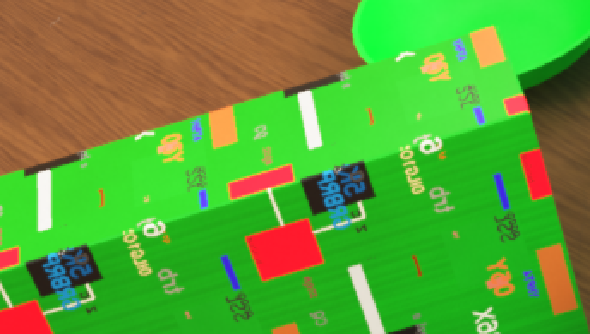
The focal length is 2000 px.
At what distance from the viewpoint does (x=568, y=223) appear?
907 mm

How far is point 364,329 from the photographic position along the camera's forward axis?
76.1 centimetres

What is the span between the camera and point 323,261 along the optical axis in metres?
0.739

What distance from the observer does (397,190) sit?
72.4cm

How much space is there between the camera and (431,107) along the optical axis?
2.388ft

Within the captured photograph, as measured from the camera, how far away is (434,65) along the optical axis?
747 millimetres

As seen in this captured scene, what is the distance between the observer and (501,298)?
2.491ft
